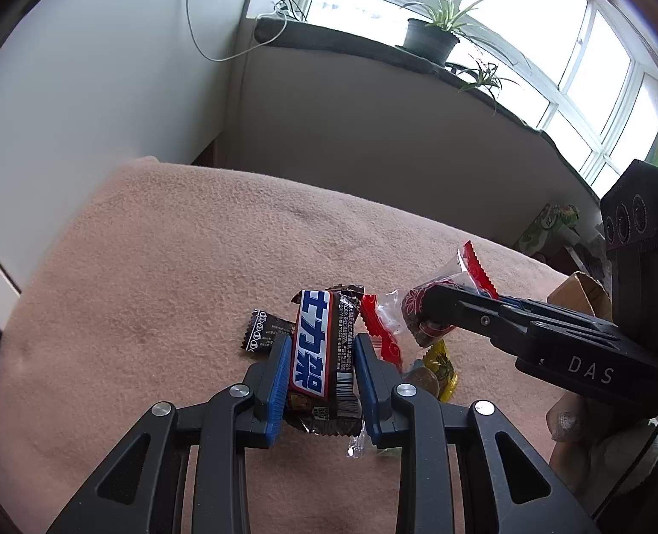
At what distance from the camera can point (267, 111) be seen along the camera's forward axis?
55.5 centimetres

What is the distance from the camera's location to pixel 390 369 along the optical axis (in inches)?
3.57

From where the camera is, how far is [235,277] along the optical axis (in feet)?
0.560

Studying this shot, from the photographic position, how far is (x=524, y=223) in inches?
31.67

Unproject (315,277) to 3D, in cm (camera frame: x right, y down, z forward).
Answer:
(-1.0, 0.8, 19.0)

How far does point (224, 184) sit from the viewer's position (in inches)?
9.00

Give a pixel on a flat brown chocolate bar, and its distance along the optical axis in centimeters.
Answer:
(321, 352), 10.9 centimeters

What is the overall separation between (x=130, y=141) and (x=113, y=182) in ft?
0.274

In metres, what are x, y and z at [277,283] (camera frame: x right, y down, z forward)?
(-0.036, 0.011, 0.179)

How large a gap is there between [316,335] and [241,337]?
0.186 ft

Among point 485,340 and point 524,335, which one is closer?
point 524,335

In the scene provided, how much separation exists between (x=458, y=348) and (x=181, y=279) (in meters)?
0.212

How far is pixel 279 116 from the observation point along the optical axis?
1.862 ft

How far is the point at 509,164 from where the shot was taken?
62.6 cm

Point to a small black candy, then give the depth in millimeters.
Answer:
(266, 331), 147 millimeters

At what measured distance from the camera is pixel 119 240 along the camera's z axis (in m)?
0.159

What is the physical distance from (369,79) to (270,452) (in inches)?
26.27

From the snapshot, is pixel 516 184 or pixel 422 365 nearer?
pixel 422 365

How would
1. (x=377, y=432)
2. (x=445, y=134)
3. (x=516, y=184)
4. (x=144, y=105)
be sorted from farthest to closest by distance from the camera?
(x=516, y=184)
(x=445, y=134)
(x=144, y=105)
(x=377, y=432)
